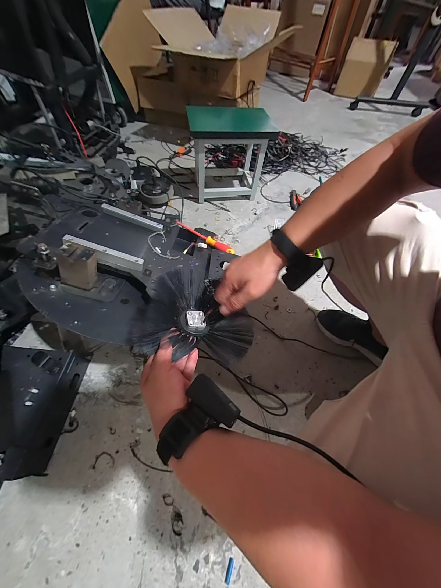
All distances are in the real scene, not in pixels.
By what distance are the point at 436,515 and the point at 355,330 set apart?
465mm

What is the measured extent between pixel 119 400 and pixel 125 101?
1696mm

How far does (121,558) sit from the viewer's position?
41.9 centimetres

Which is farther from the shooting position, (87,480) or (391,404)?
(87,480)

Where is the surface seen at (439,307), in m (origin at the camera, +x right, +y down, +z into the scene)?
(0.331, 0.020, 0.316)

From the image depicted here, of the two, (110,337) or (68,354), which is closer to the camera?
(110,337)

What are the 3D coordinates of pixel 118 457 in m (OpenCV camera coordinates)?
(-0.244, 0.392, 0.499)

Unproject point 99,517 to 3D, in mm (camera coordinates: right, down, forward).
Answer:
(-258, 478, 446)

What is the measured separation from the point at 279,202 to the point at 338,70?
6.089 feet

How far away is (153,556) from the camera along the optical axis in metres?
0.419

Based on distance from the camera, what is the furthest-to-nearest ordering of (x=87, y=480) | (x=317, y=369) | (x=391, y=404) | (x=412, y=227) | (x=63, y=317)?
1. (x=317, y=369)
2. (x=87, y=480)
3. (x=63, y=317)
4. (x=412, y=227)
5. (x=391, y=404)

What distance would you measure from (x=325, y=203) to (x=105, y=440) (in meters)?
0.699

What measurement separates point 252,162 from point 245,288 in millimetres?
1131

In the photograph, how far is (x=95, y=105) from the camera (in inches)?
47.42

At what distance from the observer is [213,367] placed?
60.7cm

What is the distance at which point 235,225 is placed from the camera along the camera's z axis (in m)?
0.951

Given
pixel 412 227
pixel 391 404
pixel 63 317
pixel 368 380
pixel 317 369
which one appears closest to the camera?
pixel 391 404

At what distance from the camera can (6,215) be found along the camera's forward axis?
60.2 centimetres

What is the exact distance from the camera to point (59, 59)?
0.944 meters

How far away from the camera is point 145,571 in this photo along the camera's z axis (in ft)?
1.339

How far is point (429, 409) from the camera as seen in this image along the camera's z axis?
258mm

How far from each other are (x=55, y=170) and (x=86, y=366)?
72.2 cm

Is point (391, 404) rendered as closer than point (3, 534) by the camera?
Yes
